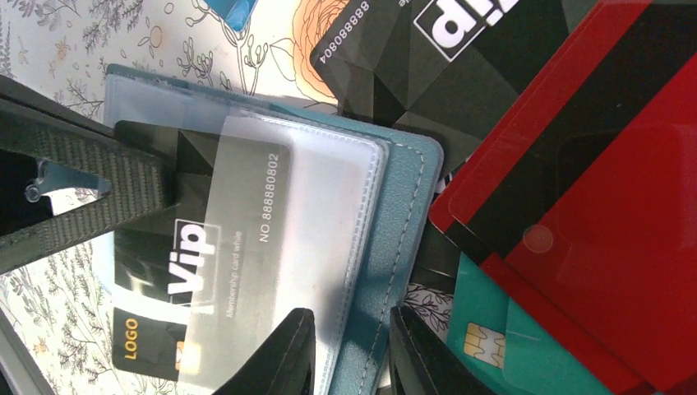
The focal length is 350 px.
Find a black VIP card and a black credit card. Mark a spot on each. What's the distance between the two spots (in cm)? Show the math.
Black VIP card: pixel (196, 254), depth ≈ 11.4 cm
Black credit card: pixel (426, 65), depth ≈ 8.5 cm
Gap across the image ≈ 8.5 cm
Depth gap = 11.4 - 8.5 = 2.9 cm
Total distance = √(gap across the image² + depth gap²) = √(8.5² + 2.9²) = 9.0 cm
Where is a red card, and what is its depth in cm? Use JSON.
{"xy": [574, 197], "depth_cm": 6.8}
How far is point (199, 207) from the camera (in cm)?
11.1
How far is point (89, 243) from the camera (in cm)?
19.8
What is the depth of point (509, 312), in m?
0.077
